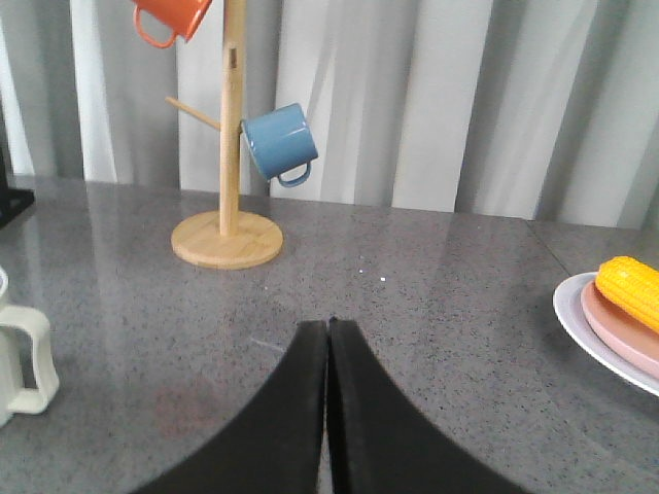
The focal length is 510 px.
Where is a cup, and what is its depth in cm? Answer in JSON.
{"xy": [280, 141], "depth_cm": 54.4}
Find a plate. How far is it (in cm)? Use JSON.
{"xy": [568, 309], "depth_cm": 49.3}
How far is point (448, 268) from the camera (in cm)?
61.5
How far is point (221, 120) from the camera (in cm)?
55.7
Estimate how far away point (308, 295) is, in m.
0.533
